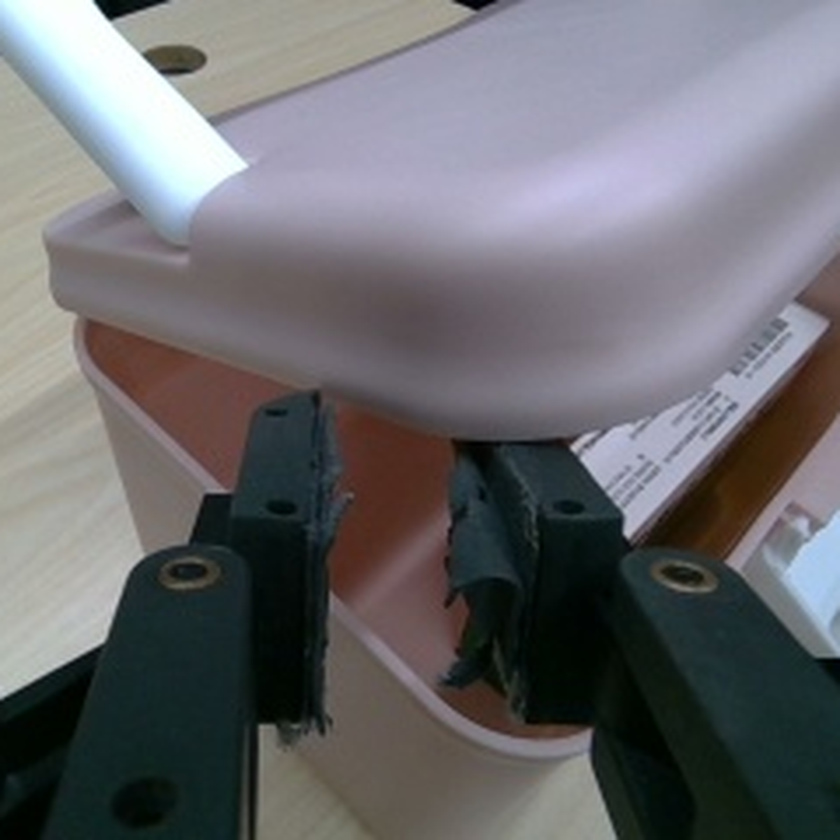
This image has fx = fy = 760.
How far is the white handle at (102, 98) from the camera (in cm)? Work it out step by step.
Physical size ≈ 1.9 cm
Edge pixels: (69, 129), (144, 61)
Apparent size = √((144 − 69)² + (129 − 61)²) = 101 px
Depth = focal length × physical size / apparent size = 760 × 1.9 / 101 = 14.3 cm
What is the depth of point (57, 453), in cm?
32.1
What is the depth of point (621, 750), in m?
0.074
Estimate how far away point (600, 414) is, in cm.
9.0
